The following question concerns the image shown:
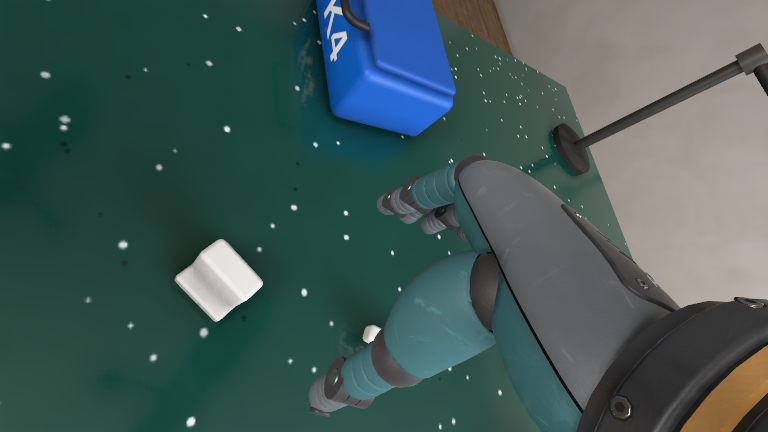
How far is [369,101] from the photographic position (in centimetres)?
42.2

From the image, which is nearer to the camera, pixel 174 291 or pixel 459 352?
pixel 459 352

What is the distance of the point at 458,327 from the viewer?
0.096m

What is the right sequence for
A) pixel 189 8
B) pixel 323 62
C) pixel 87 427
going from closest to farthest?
pixel 87 427 → pixel 189 8 → pixel 323 62

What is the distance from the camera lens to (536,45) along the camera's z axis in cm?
276.5

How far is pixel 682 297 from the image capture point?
196.2 centimetres

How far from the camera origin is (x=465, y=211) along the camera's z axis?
0.118 m

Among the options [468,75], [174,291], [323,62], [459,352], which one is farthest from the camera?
[468,75]

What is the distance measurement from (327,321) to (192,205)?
16.7cm

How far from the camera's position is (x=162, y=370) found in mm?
258

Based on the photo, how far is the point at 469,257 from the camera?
0.330ft

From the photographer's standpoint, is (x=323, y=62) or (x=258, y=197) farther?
(x=323, y=62)

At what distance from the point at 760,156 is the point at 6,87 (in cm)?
266.0

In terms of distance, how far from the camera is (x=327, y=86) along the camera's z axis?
46.1 cm

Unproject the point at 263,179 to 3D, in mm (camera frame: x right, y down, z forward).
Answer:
(-126, -38, 360)

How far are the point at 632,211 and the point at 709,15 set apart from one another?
1152mm

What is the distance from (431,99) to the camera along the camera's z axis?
1.451 feet

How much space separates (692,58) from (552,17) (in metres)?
1.043

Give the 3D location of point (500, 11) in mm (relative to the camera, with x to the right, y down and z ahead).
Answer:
(1032, -1812, 3059)

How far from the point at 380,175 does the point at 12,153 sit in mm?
339

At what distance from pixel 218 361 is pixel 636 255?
253.3 cm

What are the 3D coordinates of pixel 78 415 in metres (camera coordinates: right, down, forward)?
(-0.199, 0.130, 0.225)

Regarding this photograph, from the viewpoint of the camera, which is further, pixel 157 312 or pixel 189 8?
pixel 189 8
